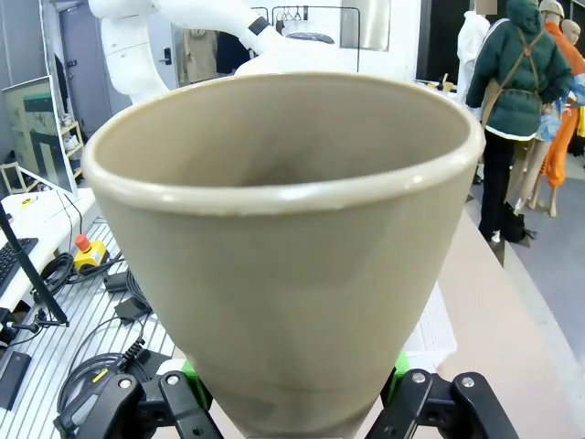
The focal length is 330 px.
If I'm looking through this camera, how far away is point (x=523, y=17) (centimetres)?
111 centimetres.

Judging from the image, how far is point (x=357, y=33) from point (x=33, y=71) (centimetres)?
About 364 centimetres apart.

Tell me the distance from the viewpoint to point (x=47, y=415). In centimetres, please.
Depth: 45 centimetres.

